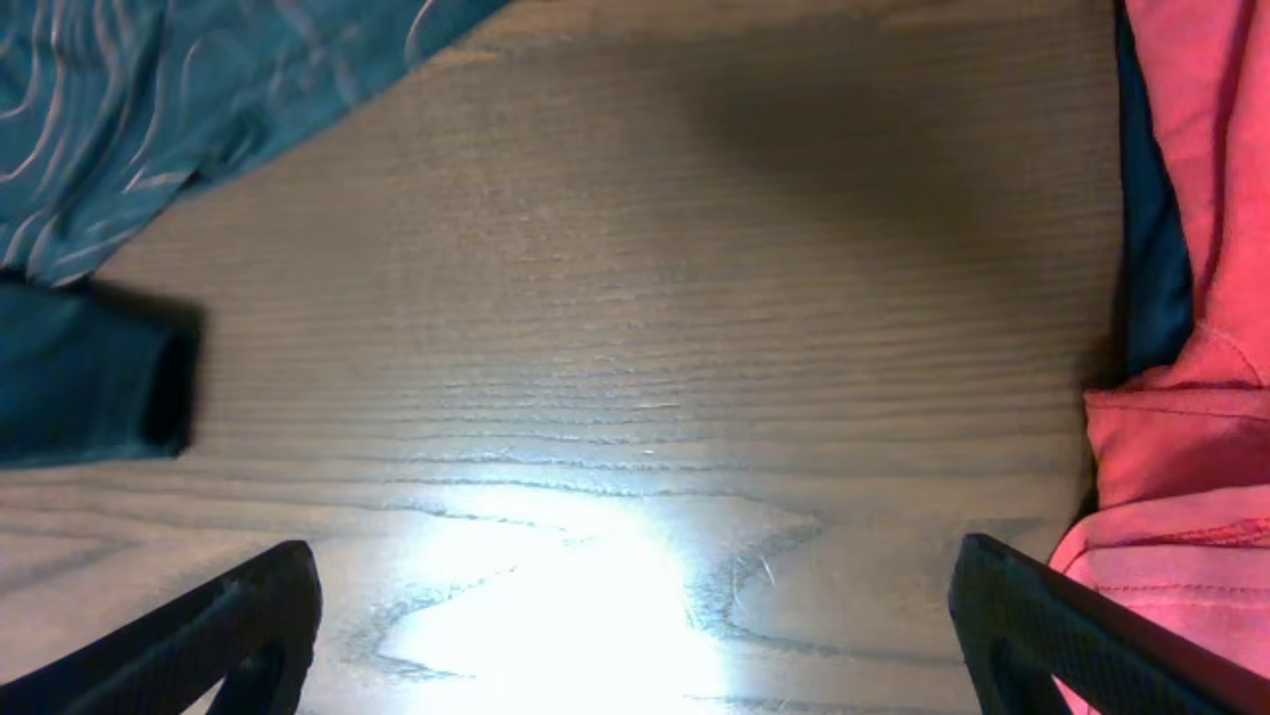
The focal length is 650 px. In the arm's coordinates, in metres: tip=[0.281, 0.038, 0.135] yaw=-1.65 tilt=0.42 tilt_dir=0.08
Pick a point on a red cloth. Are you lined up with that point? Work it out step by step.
Red cloth: at (1171, 549)
Going straight down, the gripper lands at: (658, 443)
Error right in the image ≈ 0.163 m
Error up in the image ≈ -0.026 m
Image right, in the arm's axes = (cos(yaw), sin(yaw)) = (cos(-1.65), sin(-1.65)) = (-0.079, -0.997)
Image up, in the arm's axes = (-sin(yaw), cos(yaw)) = (0.997, -0.079)
Move = error right · image right + error up · image up = 0.163 · (-0.079, -0.997) + (-0.026) · (0.997, -0.079) = (-0.039, -0.160) m
Goal = tip + move = (0.281, 0.038) + (-0.039, -0.160) = (0.242, -0.122) m
Distance to move = √((-0.039)² + (-0.160)²) = 0.165 m
Lined up (within 0.02 m)? 0.165 ≥ 0.02, so no
